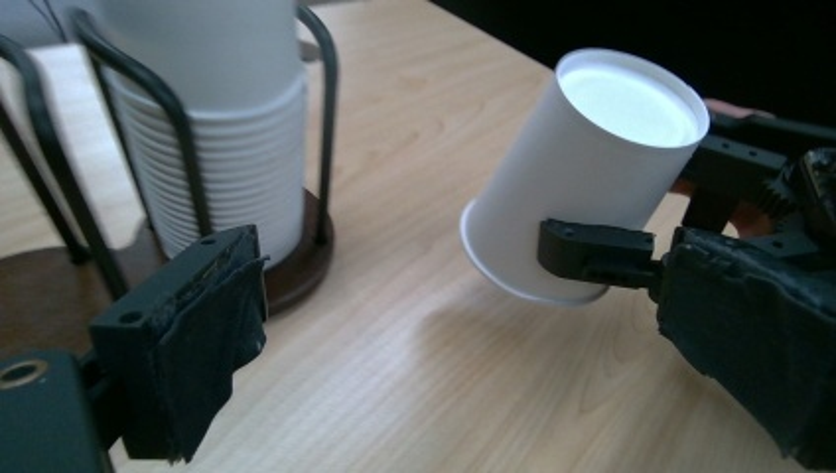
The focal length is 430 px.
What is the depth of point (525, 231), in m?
0.179
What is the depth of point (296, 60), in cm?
17.5
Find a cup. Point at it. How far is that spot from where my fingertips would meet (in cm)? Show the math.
Where the fingertips would meet: pixel (454, 265), depth ≈ 11.4 cm
Cup: pixel (614, 131), depth ≈ 14.3 cm
Forward = object depth − fingertip depth = 14.3 − 11.4 = 2.9 cm
Right of the fingertips ≈ 5.6 cm
Down from the fingertips ≈ -4.3 cm
Straight-line distance = √(forward² + right² + down²) = √(2.9² + 5.6² + (-4.3)²) = 7.6 cm
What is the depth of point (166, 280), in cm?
6.7
